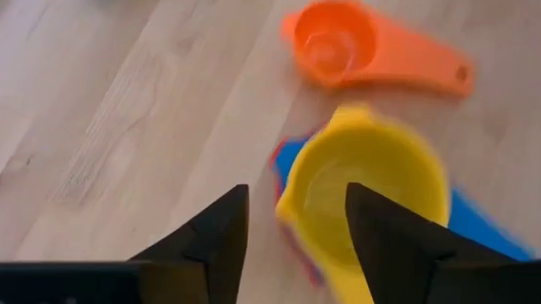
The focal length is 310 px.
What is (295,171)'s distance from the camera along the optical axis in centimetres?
15.0

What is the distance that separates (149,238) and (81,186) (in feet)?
0.222

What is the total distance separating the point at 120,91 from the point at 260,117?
11.4cm

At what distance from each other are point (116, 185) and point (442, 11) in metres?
0.275

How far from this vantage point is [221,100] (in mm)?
232

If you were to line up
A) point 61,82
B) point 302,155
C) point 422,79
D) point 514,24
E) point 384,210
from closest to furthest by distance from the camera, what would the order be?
point 384,210 → point 302,155 → point 422,79 → point 514,24 → point 61,82

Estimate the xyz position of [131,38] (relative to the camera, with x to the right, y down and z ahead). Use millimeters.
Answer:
(-116, -94, 254)

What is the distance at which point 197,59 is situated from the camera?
0.243 meters

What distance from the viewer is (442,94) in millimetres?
215

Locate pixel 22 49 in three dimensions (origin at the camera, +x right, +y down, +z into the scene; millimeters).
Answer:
(-214, -89, 263)

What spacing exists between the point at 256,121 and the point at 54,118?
16.2 centimetres

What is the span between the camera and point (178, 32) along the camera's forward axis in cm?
25.1

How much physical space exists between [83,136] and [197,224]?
20.8 cm

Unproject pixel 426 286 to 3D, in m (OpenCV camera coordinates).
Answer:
(0.031, 0.027, 0.061)

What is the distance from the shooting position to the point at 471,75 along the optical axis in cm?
21.2

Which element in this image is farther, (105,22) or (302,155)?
(105,22)

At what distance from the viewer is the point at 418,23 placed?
9.05 inches

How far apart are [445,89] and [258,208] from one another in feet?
0.491

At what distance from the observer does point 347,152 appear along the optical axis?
6.61 inches

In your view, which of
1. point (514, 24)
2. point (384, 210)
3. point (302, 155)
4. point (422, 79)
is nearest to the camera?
point (384, 210)

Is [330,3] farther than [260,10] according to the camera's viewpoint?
No

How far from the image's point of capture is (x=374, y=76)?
0.197m

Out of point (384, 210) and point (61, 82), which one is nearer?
point (384, 210)
